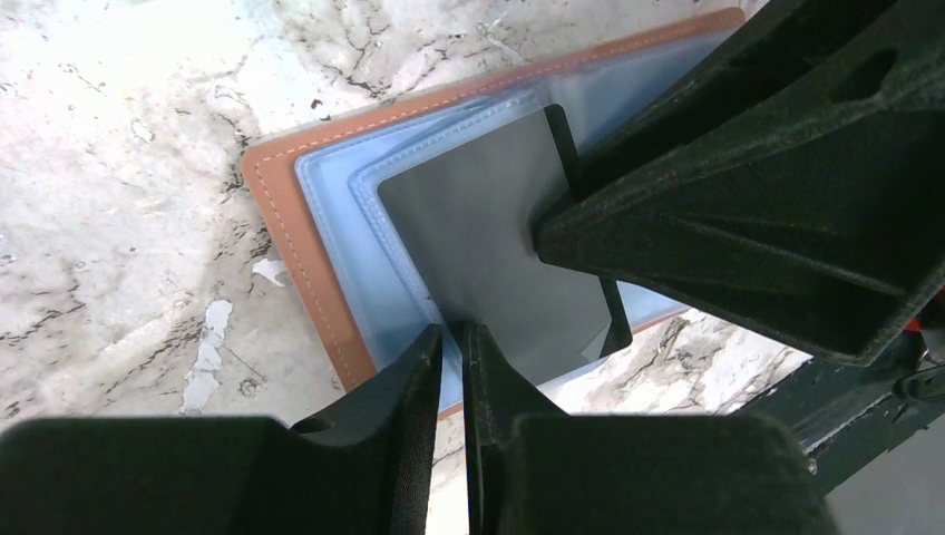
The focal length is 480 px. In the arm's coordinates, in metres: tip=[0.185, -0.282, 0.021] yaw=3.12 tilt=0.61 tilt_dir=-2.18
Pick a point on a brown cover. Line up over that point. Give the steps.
Brown cover: at (270, 156)
Spot straight below the gripper: (442, 319)
Gap right in the picture ≈ -0.045 m
Gap up in the picture ≈ 0.054 m
Picture right, in the arm's axes = (cos(yaw), sin(yaw)) = (cos(3.12), sin(3.12)) = (-1.000, 0.022)
Picture up, in the arm's axes = (-sin(yaw), cos(yaw)) = (-0.022, -1.000)
Move = gap right × picture right + gap up × picture up = -0.045 × (-1.000, 0.022) + 0.054 × (-0.022, -1.000) = (0.044, -0.055) m
New position = tip + move = (0.185, -0.282) + (0.044, -0.055) = (0.229, -0.337) m
Length of the move = √(0.044² + (-0.055)²) = 0.070 m
Lined up already (within 0.02 m)? 0.070 ≥ 0.02, so no
